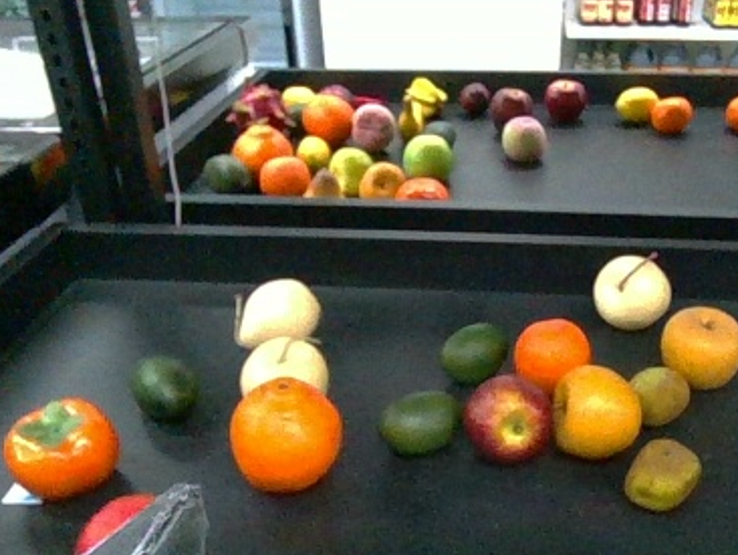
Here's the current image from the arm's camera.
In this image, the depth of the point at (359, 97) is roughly 1.74 m.
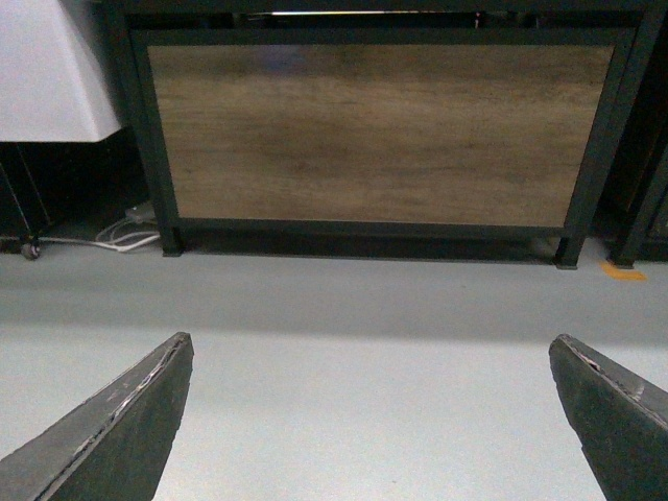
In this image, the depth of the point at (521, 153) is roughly 0.93 m.
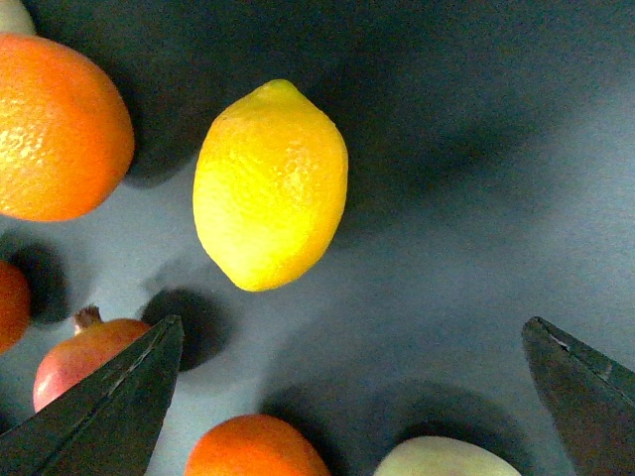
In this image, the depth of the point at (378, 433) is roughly 0.21 m.
